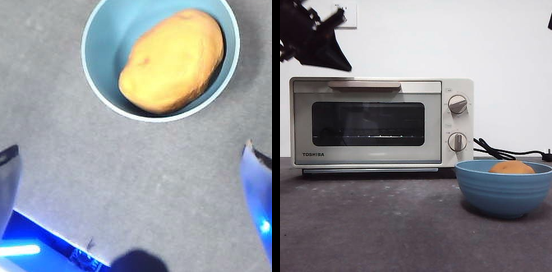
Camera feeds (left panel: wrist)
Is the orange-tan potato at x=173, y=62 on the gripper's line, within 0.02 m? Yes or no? no
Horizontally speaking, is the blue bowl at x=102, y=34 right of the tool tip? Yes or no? no
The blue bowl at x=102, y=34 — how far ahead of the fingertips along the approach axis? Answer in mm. approx. 190 mm
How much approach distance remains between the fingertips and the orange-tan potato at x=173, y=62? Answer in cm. approx. 15 cm
